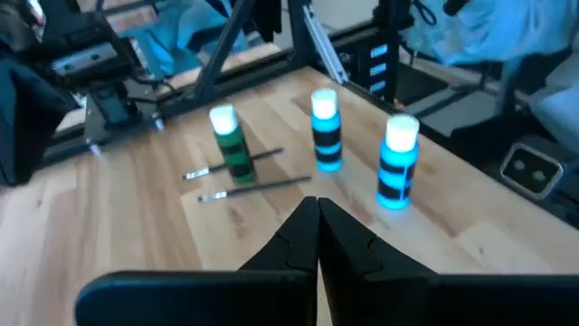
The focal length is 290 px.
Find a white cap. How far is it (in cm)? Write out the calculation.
Position in the image: (403, 125)
Endpoints: (402, 114), (402, 151)
Apparent size = 151 − 114 = 37 px
Real size ≈ 3.3 cm
Depth = focal length × real size ÷ apparent size = 290 × 3.3 ÷ 37 = 25.9 cm
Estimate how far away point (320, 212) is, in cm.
9.1
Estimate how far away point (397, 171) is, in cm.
27.2
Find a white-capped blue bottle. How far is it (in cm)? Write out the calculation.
Position in the image: (401, 148)
Endpoints: (380, 160), (415, 164)
Apparent size = √((415 − 380)² + (164 − 160)²) = 35 px
Real size ≈ 3.2 cm
Depth = focal length × real size ÷ apparent size = 290 × 3.2 ÷ 35 = 26.5 cm
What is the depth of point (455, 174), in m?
0.331
